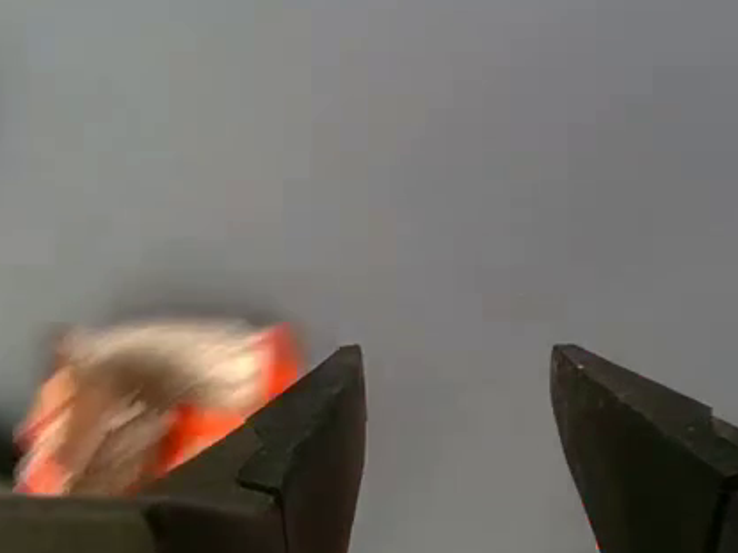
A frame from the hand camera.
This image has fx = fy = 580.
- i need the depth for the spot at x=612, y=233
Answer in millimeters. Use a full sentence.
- The image puts the spot at x=612, y=233 at a depth of 140 millimetres.
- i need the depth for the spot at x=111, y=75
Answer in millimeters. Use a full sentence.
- The image puts the spot at x=111, y=75 at a depth of 166 millimetres.
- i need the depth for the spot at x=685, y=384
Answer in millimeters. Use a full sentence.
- The image puts the spot at x=685, y=384 at a depth of 145 millimetres.
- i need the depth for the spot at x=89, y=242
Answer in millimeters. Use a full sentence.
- The image puts the spot at x=89, y=242 at a depth of 184 millimetres.
